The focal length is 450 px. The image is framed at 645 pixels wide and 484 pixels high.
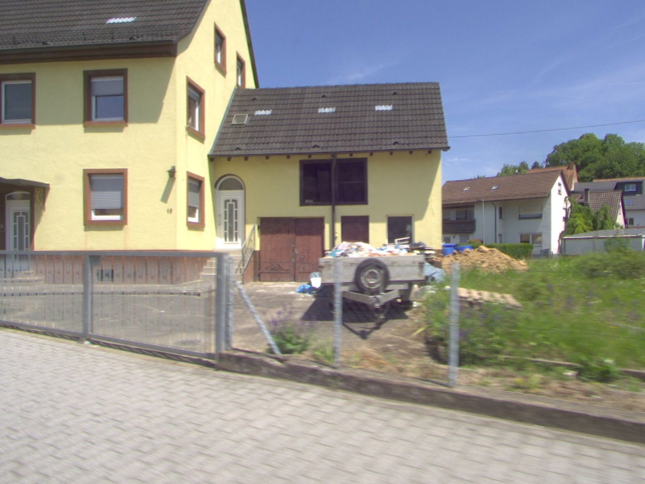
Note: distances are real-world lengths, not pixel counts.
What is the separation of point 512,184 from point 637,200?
104 ft

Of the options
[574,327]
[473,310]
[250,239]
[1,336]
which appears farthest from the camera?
[250,239]

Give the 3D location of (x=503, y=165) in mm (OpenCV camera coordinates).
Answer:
(26871, -10861, 65593)

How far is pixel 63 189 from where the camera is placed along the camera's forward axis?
13707mm

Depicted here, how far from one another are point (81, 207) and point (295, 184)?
260 inches

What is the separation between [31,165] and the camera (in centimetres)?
1385

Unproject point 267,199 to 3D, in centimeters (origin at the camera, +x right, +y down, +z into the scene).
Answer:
(-192, -142, 1576)

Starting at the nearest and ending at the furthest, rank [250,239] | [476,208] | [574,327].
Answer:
[574,327] < [250,239] < [476,208]

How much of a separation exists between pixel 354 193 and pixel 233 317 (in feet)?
53.4

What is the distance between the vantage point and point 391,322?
7.93 m

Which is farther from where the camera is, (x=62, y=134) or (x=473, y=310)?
(x=62, y=134)

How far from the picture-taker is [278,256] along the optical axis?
51.7ft

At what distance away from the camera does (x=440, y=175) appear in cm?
1488

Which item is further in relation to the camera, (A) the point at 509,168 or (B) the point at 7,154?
(A) the point at 509,168

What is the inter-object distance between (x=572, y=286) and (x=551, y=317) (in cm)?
375

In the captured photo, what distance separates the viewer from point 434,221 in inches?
586

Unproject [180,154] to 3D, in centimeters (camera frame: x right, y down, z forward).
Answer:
(-417, -248, 1340)

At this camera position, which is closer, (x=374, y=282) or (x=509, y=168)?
(x=374, y=282)

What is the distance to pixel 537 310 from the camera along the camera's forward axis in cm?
587

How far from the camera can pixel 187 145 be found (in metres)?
13.8

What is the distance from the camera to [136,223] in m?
13.4

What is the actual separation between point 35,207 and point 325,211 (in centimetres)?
888

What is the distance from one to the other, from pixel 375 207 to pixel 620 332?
1031 centimetres
